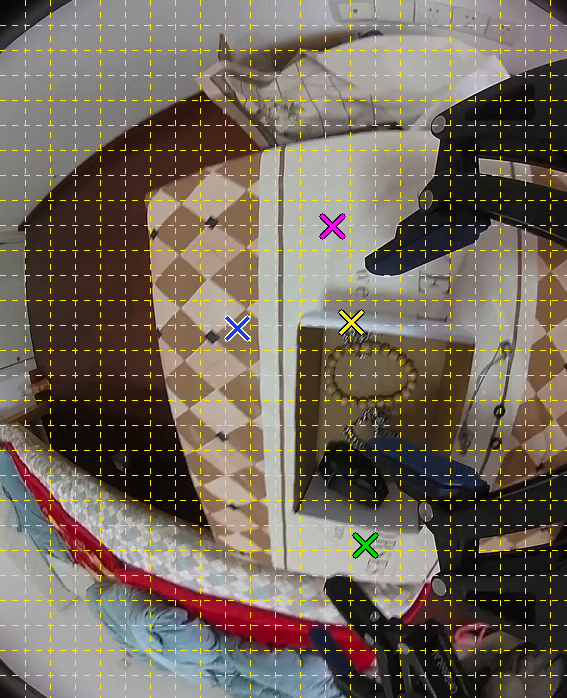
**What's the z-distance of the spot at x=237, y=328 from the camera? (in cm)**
27.9 cm

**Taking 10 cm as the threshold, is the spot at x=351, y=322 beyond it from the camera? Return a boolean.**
true

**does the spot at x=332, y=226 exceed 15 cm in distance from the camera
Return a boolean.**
true

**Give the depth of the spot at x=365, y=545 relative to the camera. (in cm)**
29.3 cm

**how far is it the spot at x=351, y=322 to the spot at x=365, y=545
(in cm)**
30.7 cm

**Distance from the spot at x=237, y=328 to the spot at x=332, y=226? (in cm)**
13.4 cm

